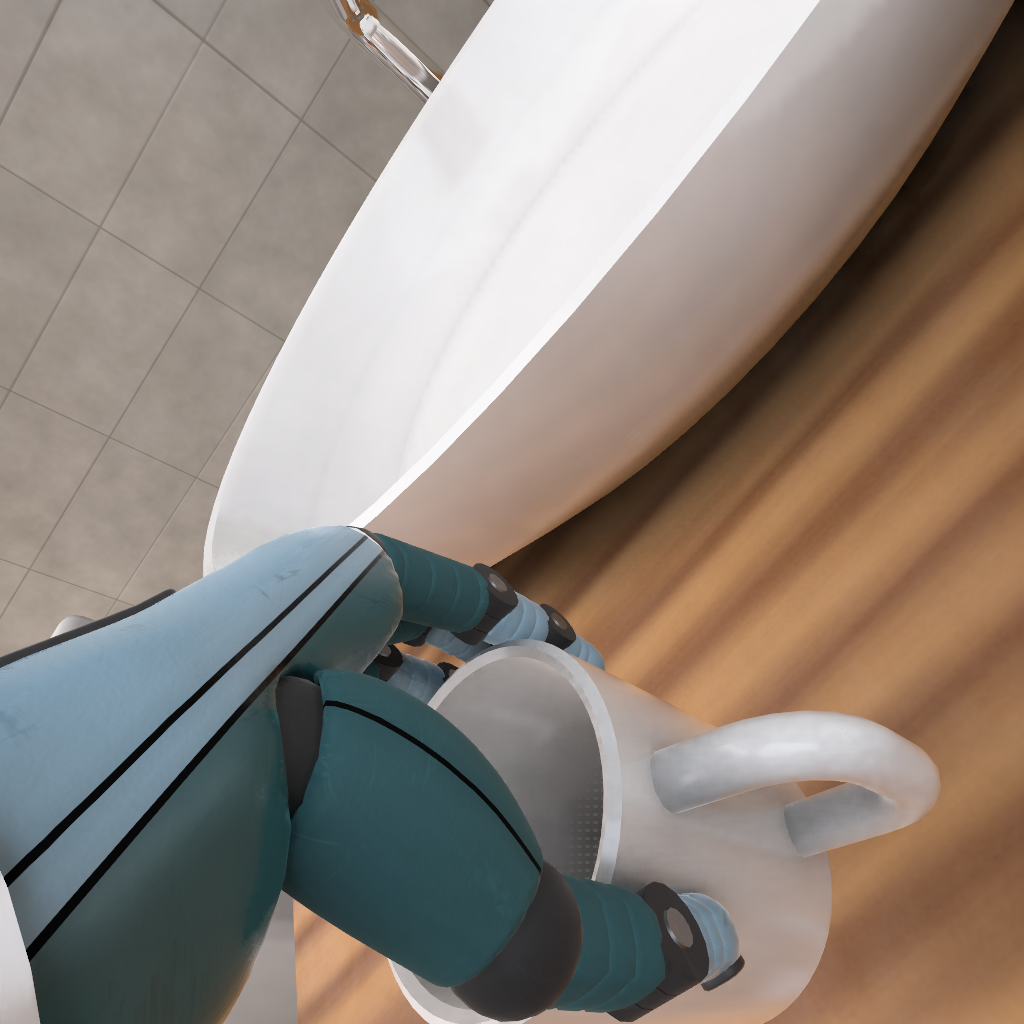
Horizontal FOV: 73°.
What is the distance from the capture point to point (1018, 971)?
6.94 inches

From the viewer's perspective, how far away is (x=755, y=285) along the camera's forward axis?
25.5 cm

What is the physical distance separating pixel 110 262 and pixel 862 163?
2.351 meters

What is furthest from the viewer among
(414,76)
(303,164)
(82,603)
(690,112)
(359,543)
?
(82,603)

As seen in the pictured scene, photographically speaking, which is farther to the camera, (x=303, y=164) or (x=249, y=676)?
(x=303, y=164)

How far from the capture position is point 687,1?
0.541 metres

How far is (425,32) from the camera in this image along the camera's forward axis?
2.031 metres

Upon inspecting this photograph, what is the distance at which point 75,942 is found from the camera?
49mm

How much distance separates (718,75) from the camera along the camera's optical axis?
0.468 m

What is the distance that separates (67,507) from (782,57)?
272.2 cm

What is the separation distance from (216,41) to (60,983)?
2.409m

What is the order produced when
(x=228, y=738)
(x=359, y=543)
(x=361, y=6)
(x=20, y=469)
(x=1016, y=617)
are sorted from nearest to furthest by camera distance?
(x=228, y=738), (x=359, y=543), (x=1016, y=617), (x=361, y=6), (x=20, y=469)

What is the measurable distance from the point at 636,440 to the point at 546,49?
0.475 m

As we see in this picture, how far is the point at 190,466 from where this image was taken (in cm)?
244.8

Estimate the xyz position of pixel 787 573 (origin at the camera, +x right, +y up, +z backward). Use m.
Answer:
(0.112, -0.025, -0.278)

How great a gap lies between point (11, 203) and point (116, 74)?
0.468m

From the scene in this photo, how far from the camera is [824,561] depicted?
26.8cm

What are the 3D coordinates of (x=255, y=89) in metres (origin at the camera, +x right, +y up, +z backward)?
(-0.737, 1.214, -1.975)

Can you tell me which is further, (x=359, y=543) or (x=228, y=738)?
(x=359, y=543)

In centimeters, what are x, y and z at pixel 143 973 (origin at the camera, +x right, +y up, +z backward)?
(-2.9, -3.6, -5.3)

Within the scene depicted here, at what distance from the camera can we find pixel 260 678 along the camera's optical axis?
7.5cm

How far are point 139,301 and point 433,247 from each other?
1.909 metres
